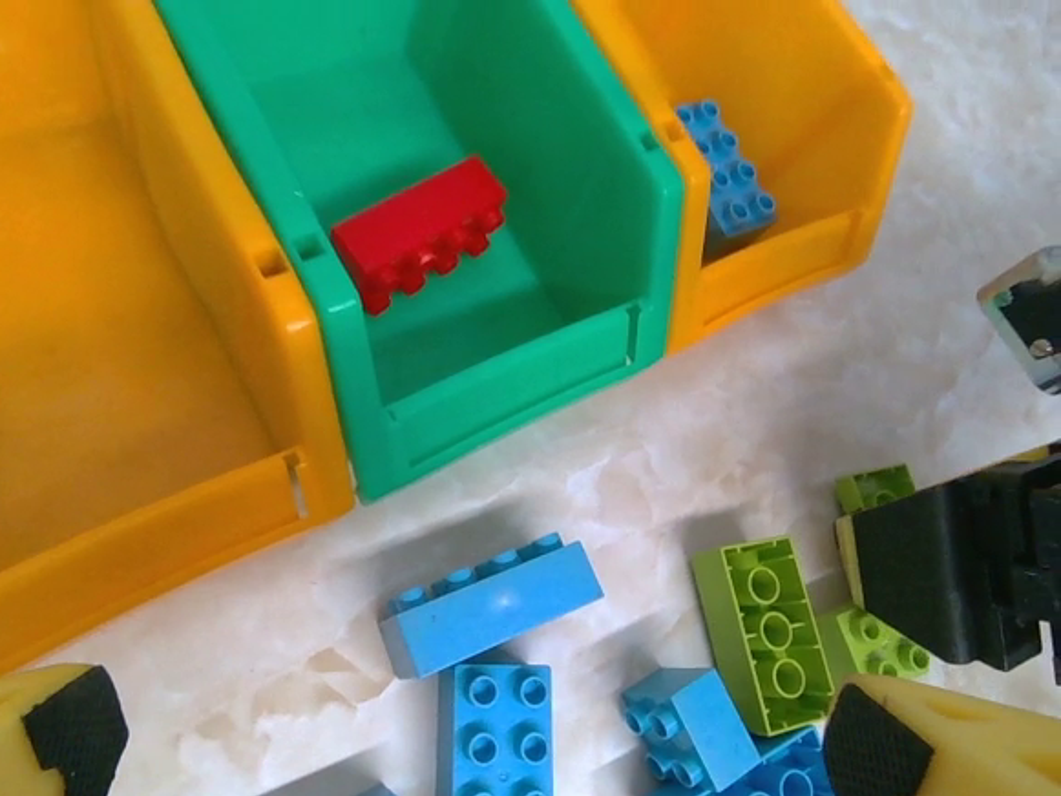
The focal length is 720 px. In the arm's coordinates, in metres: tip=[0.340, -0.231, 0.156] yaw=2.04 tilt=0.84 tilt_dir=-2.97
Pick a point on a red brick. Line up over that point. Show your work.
Red brick: at (419, 232)
Where the gripper would land: (323, 700)
Error right in the picture ≈ 0.016 m
Error up in the picture ≈ 0.146 m
Picture right, in the arm's axes = (cos(yaw), sin(yaw)) = (cos(2.04), sin(2.04)) = (-0.452, 0.892)
Picture up, in the arm's axes = (-sin(yaw), cos(yaw)) = (-0.892, -0.452)
Move = error right · picture right + error up · picture up = 0.016 · (-0.452, 0.892) + 0.146 · (-0.892, -0.452) = (-0.137, -0.052) m
Target = tip + move = (0.340, -0.231) + (-0.137, -0.052) = (0.203, -0.283) m
Distance to move = √((-0.137)² + (-0.052)²) = 0.147 m
Lined up already (within 0.02 m)? 0.147 ≥ 0.02, so no
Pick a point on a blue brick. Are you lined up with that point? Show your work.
Blue brick: at (729, 168)
Where the gripper would land: (323, 700)
Error right in the picture ≈ 0.151 m
Error up in the picture ≈ 0.215 m
Picture right, in the arm's axes = (cos(yaw), sin(yaw)) = (cos(2.04), sin(2.04)) = (-0.452, 0.892)
Picture up, in the arm's axes = (-sin(yaw), cos(yaw)) = (-0.892, -0.452)
Move = error right · picture right + error up · picture up = 0.151 · (-0.452, 0.892) + 0.215 · (-0.892, -0.452) = (-0.260, 0.038) m
Target = tip + move = (0.340, -0.231) + (-0.260, 0.038) = (0.080, -0.193) m
Distance to move = √((-0.260)² + 0.038²) = 0.263 m
Lined up (within 0.02 m)? 0.263 ≥ 0.02, so no
